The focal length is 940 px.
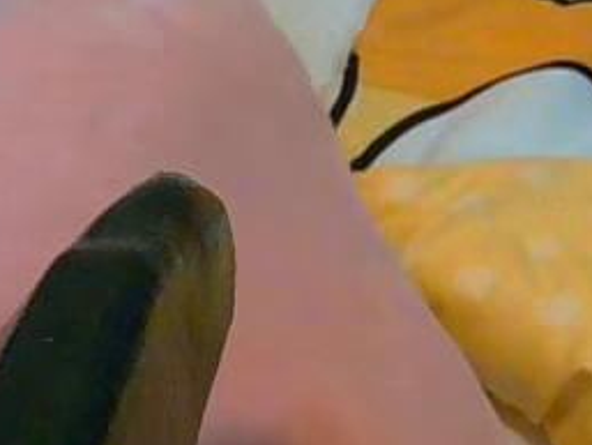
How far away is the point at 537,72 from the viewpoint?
381 mm

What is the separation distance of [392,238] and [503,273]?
1.44 inches

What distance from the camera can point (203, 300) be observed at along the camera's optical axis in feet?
0.317

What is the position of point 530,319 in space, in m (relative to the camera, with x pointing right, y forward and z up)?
(0.061, 0.247, -0.025)

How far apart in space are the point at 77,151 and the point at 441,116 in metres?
0.202

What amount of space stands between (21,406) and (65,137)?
0.442ft

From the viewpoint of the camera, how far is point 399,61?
395 mm

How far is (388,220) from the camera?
0.287 metres

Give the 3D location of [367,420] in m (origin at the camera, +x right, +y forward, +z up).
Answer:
(0.014, 0.186, -0.038)

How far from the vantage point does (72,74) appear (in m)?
0.210

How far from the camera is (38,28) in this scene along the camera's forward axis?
218mm

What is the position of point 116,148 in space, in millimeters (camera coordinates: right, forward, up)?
(-37, 197, 15)

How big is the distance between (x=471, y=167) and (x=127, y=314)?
0.787ft

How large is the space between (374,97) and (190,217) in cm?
28.7

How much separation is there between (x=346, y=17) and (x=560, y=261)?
214 mm

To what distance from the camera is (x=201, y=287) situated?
0.310ft

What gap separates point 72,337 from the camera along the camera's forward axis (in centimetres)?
7.2

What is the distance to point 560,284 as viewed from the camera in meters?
0.254
